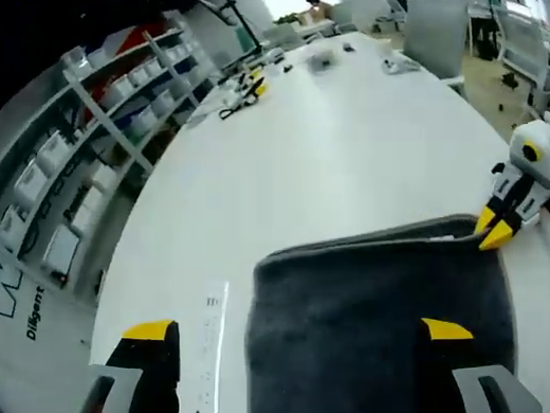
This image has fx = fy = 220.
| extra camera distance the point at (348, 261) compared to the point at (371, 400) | 0.115 m. |
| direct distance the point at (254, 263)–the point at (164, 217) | 0.397 m. |
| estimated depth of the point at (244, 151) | 0.610 m. |
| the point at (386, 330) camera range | 0.200 m. |
